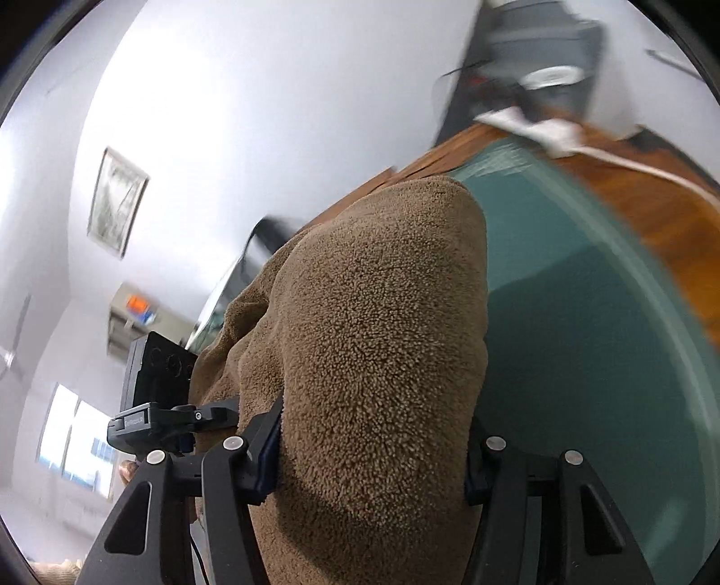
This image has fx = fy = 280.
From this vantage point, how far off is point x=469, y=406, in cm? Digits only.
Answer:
7.9
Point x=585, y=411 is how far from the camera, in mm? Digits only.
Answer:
147
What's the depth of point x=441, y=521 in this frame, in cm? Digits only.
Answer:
5.9
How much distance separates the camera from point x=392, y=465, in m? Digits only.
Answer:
0.064
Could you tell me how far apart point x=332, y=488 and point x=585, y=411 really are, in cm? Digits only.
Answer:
19.4
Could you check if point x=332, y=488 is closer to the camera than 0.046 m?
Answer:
no
